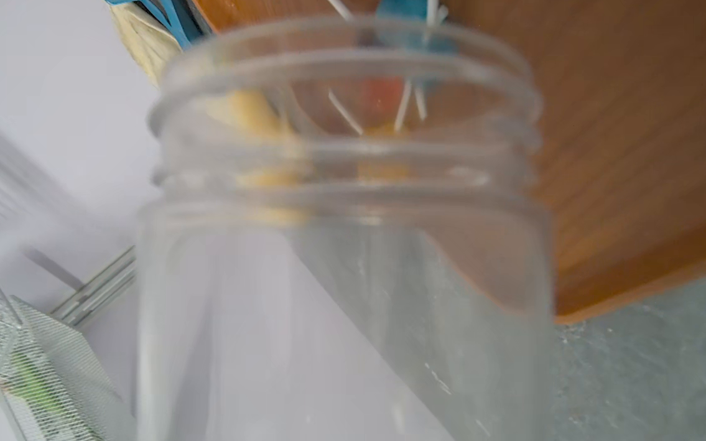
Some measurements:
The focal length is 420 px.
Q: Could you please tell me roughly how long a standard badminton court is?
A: A standard badminton court is about 13.4 metres long.
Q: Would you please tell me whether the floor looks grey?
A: Yes, the floor looks grey.
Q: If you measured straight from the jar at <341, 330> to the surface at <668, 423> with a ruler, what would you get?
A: 173 millimeters
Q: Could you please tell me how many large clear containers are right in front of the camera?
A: There is one large clear container in front of the camera.
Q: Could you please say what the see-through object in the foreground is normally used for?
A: Storing food or small items.
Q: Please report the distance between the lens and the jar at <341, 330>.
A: 49 millimeters
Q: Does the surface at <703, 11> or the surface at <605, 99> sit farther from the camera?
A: The surface at <605, 99>
